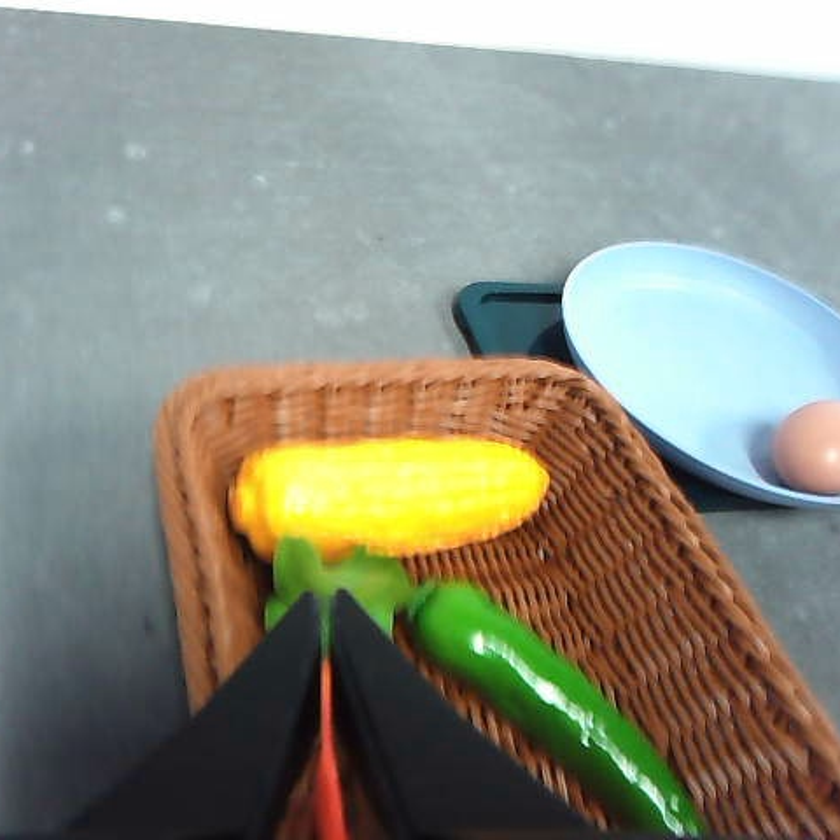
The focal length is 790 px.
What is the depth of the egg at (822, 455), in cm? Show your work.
Actual size ≈ 4.9 cm
Opposite edges: (822, 401), (822, 492)
Size in the image = 492 − 401 = 91 px
Depth = focal length × actual size / size in the image = 790 × 4.9 / 91 = 42.5 cm
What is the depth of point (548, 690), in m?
0.272
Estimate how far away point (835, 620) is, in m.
0.374
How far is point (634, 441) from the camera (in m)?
0.333
